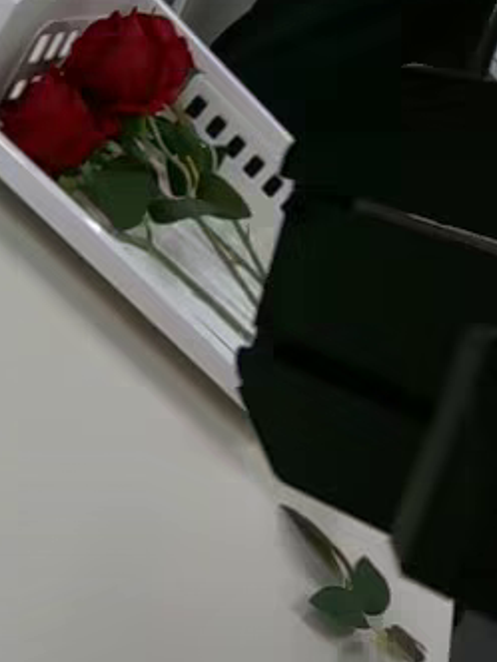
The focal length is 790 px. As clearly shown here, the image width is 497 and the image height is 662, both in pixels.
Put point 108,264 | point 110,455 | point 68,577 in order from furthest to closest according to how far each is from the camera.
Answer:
point 108,264 > point 110,455 > point 68,577

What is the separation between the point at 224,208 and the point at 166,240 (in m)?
0.057

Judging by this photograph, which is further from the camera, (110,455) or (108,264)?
(108,264)

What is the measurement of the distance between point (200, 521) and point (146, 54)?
0.334 meters

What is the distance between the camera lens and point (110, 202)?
61.8 cm

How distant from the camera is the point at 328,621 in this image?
510mm

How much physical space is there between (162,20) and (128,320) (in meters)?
0.226

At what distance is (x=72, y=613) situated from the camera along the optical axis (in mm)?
373

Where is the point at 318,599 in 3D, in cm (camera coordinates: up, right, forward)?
(-17.9, 4.7, 50.5)

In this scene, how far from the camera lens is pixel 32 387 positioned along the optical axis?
0.465m

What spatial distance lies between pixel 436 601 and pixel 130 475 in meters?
0.308

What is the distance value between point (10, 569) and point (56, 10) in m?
0.412

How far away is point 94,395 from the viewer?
0.501 metres

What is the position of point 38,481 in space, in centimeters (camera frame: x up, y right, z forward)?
(-8.2, -11.4, 41.8)

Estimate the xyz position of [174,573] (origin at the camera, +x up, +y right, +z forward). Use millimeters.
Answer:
(-141, -43, 441)

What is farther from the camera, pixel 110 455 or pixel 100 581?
pixel 110 455

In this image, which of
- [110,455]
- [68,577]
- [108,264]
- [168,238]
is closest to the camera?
[68,577]

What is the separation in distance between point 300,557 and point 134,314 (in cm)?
21.8

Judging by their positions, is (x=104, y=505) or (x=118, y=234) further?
(x=118, y=234)

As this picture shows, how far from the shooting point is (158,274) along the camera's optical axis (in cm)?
64.1

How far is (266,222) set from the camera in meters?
0.788

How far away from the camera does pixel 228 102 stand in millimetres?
758

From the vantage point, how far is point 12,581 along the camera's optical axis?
0.363m
